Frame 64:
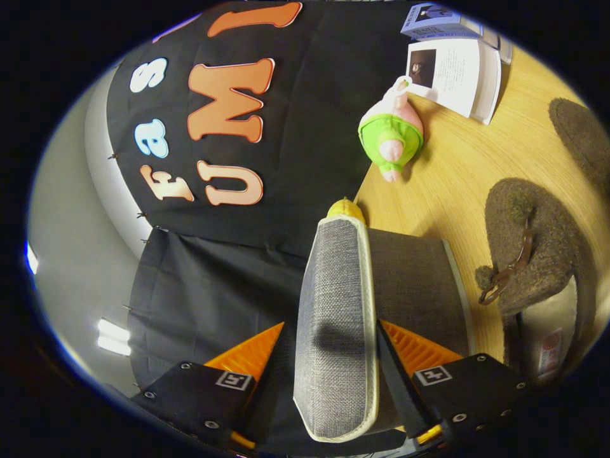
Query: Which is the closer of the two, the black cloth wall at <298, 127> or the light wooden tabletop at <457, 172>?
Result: light wooden tabletop
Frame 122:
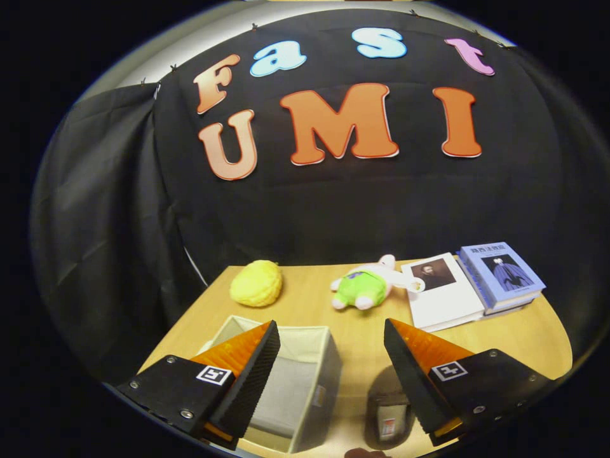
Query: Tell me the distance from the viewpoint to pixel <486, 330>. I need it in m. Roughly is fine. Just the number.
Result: 0.27
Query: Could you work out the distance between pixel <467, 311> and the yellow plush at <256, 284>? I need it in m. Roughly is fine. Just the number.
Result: 0.52
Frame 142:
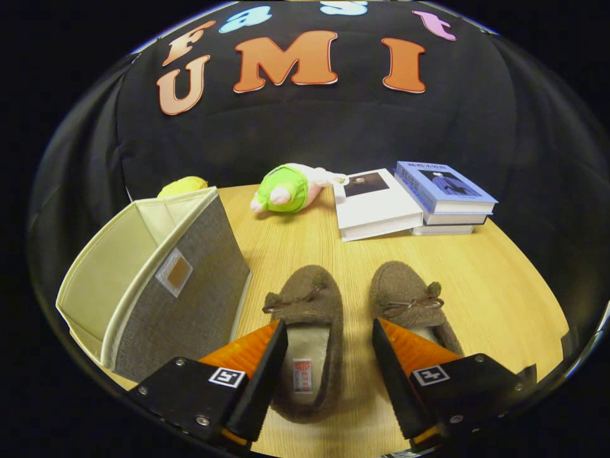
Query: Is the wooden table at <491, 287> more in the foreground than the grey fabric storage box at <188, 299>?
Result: No
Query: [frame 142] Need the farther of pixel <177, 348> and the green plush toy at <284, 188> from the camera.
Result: green plush toy at <284, 188>
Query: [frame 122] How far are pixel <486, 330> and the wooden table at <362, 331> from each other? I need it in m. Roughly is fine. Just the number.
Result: 0.29
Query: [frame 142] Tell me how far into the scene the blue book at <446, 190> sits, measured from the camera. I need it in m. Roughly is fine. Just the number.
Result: 0.34
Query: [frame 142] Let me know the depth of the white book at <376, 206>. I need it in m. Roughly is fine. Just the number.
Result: 0.39
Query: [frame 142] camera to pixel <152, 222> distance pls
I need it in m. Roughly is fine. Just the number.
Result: 0.27
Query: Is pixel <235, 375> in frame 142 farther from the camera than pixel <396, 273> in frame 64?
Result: No
